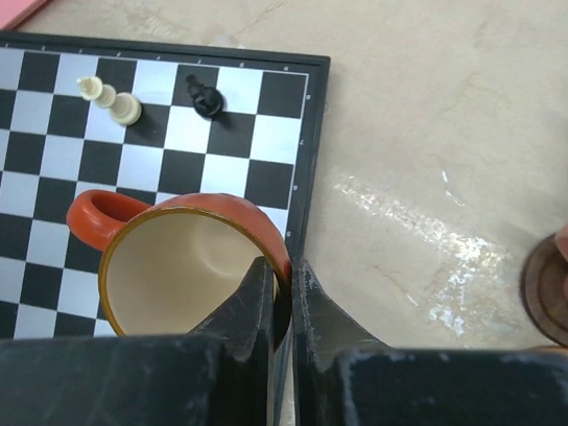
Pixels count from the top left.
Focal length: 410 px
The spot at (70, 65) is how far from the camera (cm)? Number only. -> 34.8
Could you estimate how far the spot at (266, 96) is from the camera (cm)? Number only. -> 32.2
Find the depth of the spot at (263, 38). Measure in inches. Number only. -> 13.7
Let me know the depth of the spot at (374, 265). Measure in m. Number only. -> 0.322
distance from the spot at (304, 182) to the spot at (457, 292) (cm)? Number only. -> 14.5
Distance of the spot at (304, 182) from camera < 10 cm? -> No
